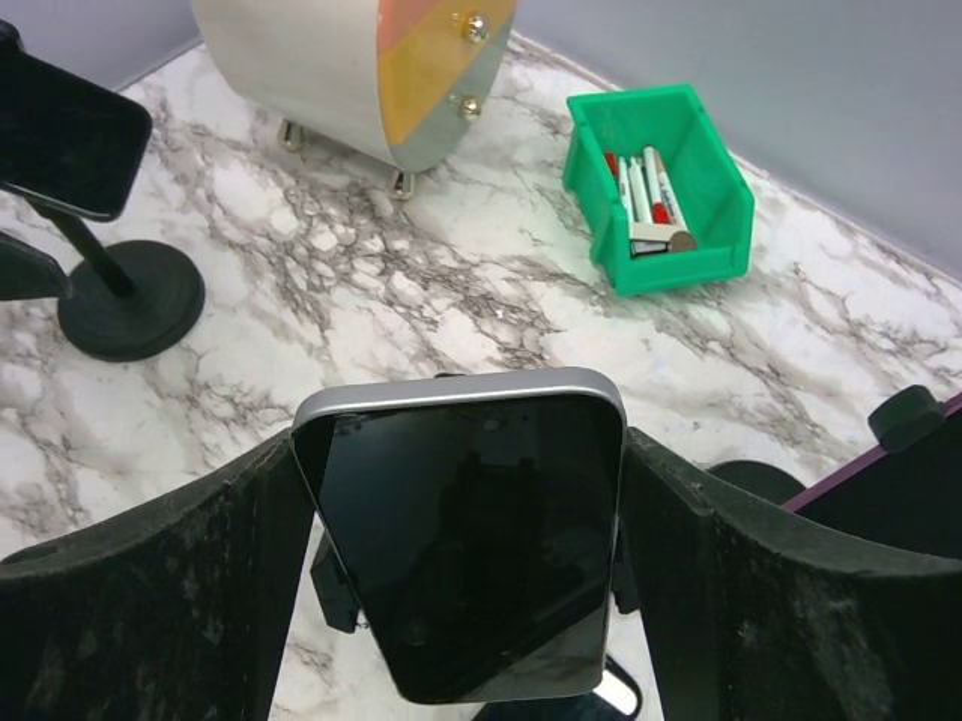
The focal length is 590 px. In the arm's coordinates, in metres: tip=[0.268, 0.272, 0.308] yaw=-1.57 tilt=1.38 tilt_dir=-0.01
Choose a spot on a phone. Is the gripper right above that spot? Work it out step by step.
Phone: pixel (462, 488)
Spot straight below the gripper: (462, 441)
Offset right in the image ≈ 0.000 m
Offset up in the image ≈ -0.014 m
Image right, in the arm's axes = (cos(yaw), sin(yaw)) = (cos(-1.57), sin(-1.57)) = (0.001, -1.000)
Image up, in the arm's axes = (-sin(yaw), cos(yaw)) = (1.000, 0.001)
Move = offset right × image right + offset up × image up = 0.000 × (0.001, -1.000) + (-0.014) × (1.000, 0.001) = (-0.014, 0.000) m
Goal = tip + move = (0.268, 0.272) + (-0.014, 0.000) = (0.254, 0.272) m
Length of the move = √((-0.014)² + 0.000²) = 0.014 m
Lined up (within 0.02 m)? 0.014 < 0.02, so yes
